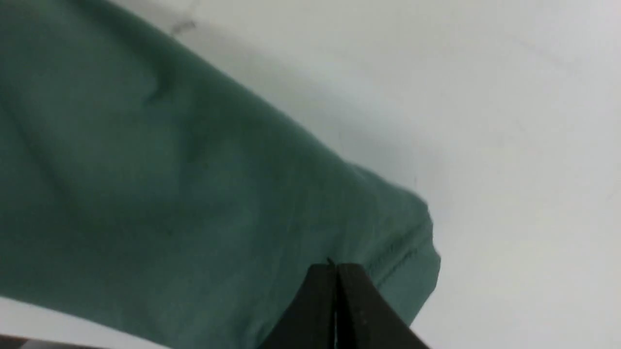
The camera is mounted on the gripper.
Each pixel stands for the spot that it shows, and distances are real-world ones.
The spot at (184, 319) lies at a distance from the spot at (5, 89) of about 12.7 centimeters.
In this image, the depth of the spot at (5, 89) is roughly 18.1 centimeters.
The real-world distance between the spot at (440, 229) and the spot at (268, 35) is approximately 11.6 centimeters.
In this image, the depth of the spot at (52, 100) is roughly 18.3 centimeters.
